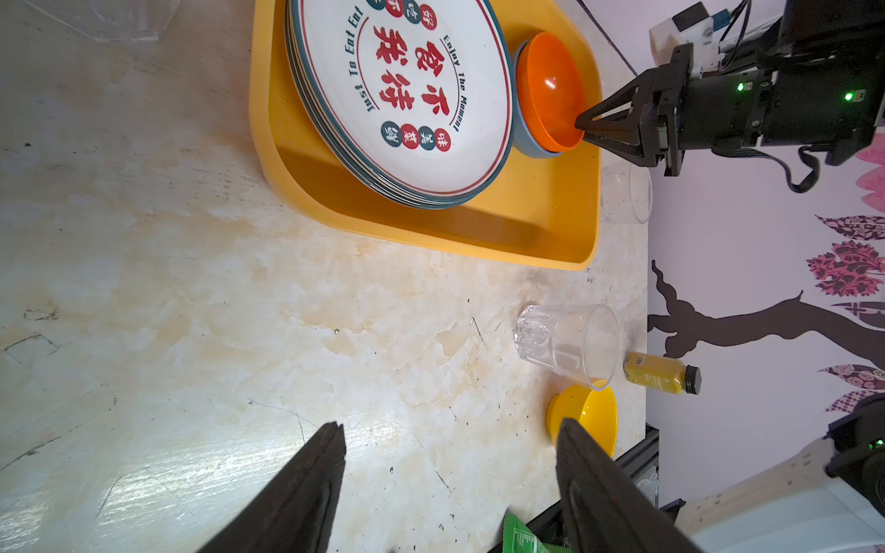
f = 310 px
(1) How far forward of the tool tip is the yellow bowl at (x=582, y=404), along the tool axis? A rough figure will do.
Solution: about 191 mm
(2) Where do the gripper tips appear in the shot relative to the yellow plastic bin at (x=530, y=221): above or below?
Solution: below
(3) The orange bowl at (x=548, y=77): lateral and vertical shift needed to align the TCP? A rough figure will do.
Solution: right: 119 mm / up: 106 mm
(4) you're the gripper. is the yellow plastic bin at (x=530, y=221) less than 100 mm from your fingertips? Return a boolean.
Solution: false
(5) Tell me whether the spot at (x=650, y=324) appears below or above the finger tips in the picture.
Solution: above
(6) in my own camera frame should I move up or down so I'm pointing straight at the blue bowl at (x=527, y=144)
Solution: up
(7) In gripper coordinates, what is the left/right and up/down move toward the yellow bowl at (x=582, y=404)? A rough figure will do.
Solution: right: 162 mm / down: 212 mm
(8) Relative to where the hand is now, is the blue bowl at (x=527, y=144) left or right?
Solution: right
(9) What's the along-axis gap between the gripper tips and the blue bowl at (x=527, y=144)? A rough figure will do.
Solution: about 289 mm
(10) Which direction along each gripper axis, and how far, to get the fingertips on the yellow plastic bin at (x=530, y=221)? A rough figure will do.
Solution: right: 111 mm / down: 44 mm / forward: 308 mm
